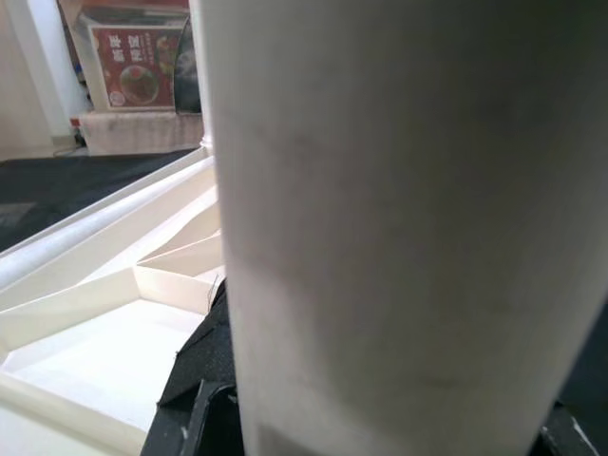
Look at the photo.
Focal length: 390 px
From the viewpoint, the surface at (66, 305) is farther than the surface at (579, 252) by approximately 24.3 cm.
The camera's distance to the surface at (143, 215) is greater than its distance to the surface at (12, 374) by 17.2 cm.
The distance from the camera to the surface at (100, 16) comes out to 86.4 cm.
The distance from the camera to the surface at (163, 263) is 33.2 cm.
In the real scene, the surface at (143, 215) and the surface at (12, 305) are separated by 15.5 cm, point to point.
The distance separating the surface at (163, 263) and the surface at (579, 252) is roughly 32.6 cm.
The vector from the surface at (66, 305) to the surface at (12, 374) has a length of 5.8 cm.
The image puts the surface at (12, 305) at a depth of 28.8 cm.
